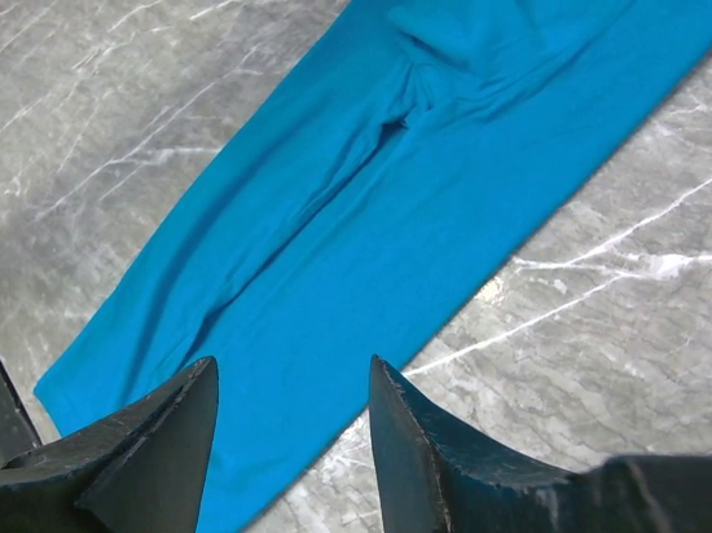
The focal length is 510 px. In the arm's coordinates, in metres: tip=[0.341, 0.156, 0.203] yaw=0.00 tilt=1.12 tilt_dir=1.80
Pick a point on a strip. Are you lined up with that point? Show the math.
Strip: at (376, 193)
Where the gripper would land if lowered straight down: (430, 392)
Error right in the image ≈ -0.029 m
Error up in the image ≈ 0.134 m
Image right, in the arm's axes = (cos(yaw), sin(yaw)) = (cos(0.00), sin(0.00)) = (1.000, 0.000)
Image up, in the arm's axes = (-sin(yaw), cos(yaw)) = (0.000, 1.000)
Move = error right * image right + error up * image up = -0.029 * (1.000, 0.000) + 0.134 * (0.000, 1.000) = (-0.029, 0.134) m
New position = tip + move = (0.341, 0.156) + (-0.029, 0.134) = (0.312, 0.290) m
Distance to move = sqrt((-0.029)^2 + 0.134^2) = 0.137 m
Lined up (within 0.02 m)? 0.137 >= 0.02, so no
